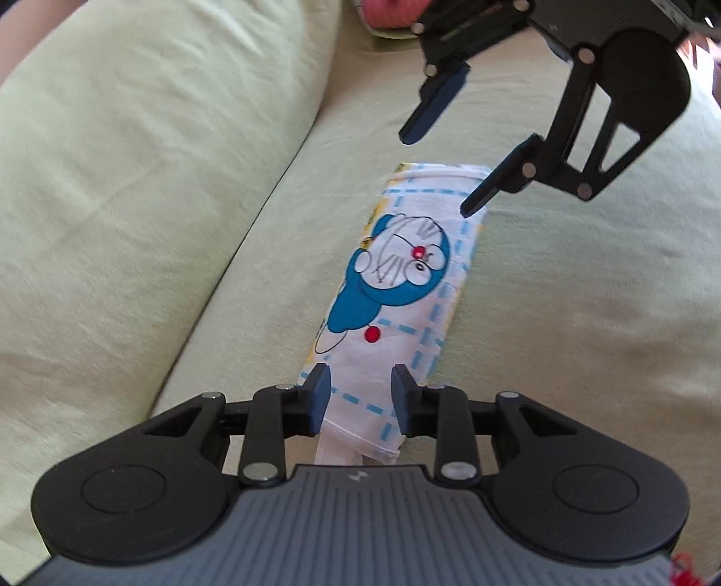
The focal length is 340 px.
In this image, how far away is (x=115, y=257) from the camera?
13.02 inches

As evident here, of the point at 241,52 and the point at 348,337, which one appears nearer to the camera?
the point at 348,337

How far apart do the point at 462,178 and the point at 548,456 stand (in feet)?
0.73

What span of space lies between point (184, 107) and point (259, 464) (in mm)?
456

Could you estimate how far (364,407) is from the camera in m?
0.21

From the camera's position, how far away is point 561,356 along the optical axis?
0.559 ft

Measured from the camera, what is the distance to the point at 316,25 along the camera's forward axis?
458mm

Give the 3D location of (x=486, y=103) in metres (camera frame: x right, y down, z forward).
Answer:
(0.141, -0.219, 0.318)

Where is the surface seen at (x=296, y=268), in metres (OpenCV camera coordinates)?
(-0.070, -0.031, 0.356)

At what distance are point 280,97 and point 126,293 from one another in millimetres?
368

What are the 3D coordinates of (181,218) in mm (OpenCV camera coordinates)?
(-236, -103, 390)

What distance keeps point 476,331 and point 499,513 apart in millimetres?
170

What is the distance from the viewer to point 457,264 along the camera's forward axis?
21.7 centimetres

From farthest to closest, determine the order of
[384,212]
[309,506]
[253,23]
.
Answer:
[253,23] > [384,212] > [309,506]

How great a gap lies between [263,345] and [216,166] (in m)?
0.26

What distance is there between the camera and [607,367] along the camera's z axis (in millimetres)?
151

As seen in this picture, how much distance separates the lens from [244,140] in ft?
1.42

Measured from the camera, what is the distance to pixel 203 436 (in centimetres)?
7.3

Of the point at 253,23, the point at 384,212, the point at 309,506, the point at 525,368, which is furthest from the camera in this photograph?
the point at 253,23

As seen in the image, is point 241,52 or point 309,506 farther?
point 241,52

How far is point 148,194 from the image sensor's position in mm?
346

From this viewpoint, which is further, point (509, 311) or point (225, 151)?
point (225, 151)

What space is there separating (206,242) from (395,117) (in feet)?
1.00
